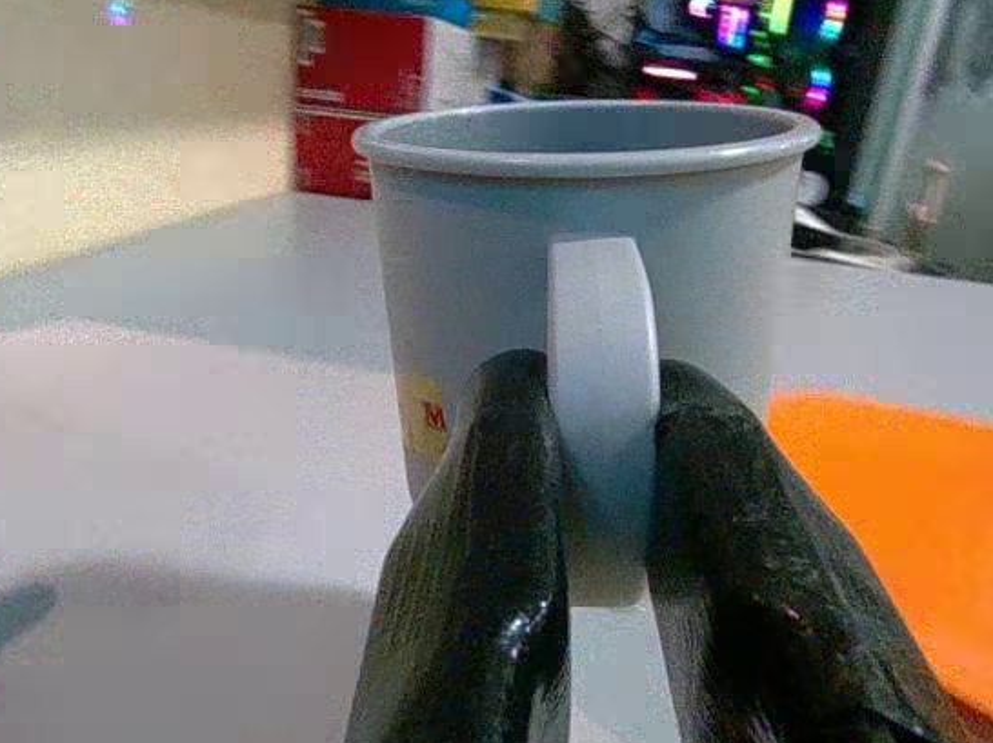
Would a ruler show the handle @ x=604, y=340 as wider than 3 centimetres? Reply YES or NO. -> NO
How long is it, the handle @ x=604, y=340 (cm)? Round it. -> about 5 centimetres
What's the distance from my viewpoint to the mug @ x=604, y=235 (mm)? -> about 103 millimetres
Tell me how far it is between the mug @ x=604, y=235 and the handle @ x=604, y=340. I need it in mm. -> about 26 millimetres
